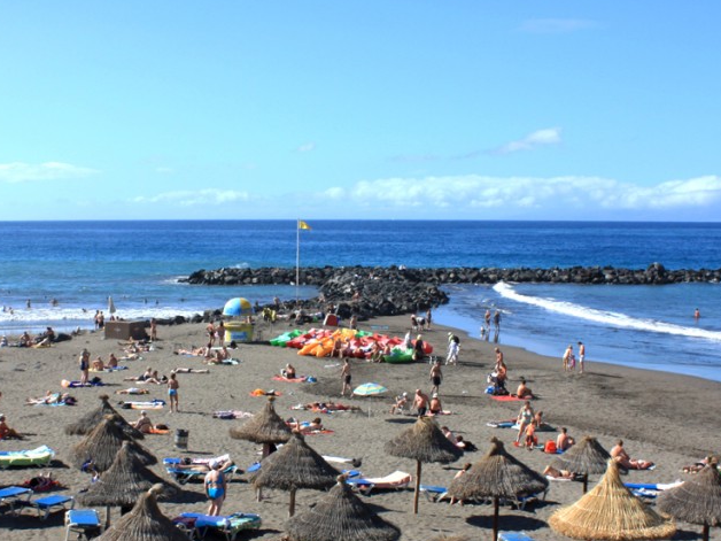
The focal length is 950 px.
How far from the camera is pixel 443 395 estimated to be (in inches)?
1159

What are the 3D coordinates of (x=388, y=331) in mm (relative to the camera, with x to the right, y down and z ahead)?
(1359, 2998, 46542)

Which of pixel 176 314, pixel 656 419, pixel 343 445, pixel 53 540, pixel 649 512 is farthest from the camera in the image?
pixel 176 314

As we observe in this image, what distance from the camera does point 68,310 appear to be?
188 ft

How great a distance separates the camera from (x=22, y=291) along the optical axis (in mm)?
69658

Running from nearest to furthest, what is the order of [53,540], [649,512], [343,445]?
[649,512]
[53,540]
[343,445]

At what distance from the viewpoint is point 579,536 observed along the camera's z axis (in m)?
12.2

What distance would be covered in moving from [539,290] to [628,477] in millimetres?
55265

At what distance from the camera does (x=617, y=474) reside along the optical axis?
1244 cm

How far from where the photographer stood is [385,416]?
84.4 feet

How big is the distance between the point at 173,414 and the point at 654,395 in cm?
1489

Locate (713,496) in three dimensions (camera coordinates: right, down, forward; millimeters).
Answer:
(4989, 3214, 13662)

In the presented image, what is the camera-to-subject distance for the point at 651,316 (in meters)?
55.6

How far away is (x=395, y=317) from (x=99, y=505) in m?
38.4

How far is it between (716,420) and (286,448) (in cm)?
1558

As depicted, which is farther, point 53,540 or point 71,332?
point 71,332

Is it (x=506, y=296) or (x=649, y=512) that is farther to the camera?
(x=506, y=296)

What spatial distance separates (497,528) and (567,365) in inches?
774

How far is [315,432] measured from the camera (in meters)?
23.1

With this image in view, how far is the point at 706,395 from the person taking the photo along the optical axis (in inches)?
1177

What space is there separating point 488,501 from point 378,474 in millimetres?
4095

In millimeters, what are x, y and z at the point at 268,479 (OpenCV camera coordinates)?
(-1502, 3402, 15233)

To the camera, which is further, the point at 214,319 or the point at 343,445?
the point at 214,319
